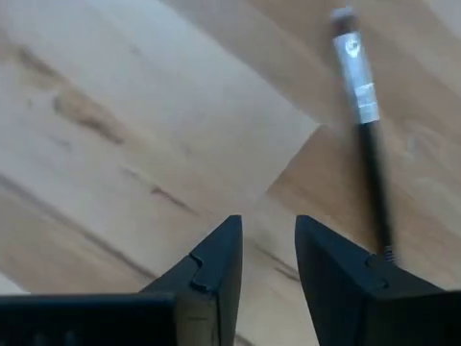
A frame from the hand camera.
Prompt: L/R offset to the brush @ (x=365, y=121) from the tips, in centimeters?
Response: Right 3.4 centimeters.

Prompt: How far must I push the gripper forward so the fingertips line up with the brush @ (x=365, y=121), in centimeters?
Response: 1.8 centimeters.

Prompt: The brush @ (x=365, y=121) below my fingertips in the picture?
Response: No.

